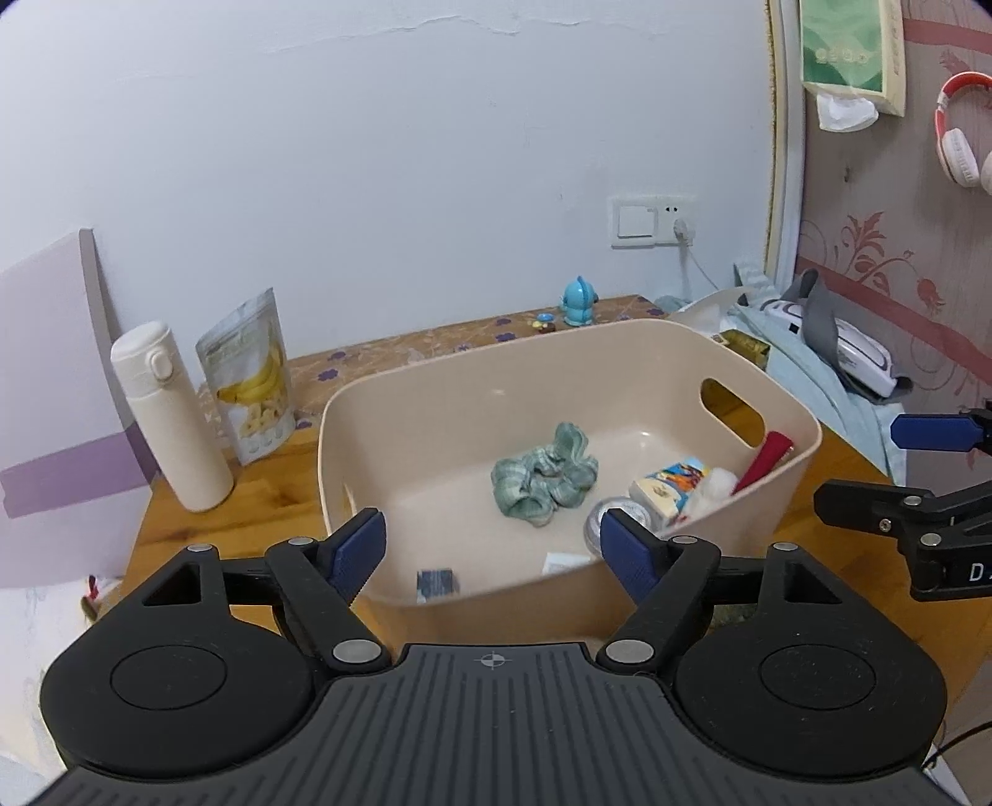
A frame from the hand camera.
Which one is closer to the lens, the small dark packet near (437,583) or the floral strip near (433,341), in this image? The small dark packet is nearer.
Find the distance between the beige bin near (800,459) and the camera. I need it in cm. It's 21.9 centimeters away.
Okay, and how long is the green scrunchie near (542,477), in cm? 8.2 centimeters.
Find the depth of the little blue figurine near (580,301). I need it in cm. Roughly 64.2 centimeters.
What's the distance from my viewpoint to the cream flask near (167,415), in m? The cream flask near (167,415) sits about 0.325 meters away.
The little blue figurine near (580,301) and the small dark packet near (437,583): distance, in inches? approx 18.5 inches
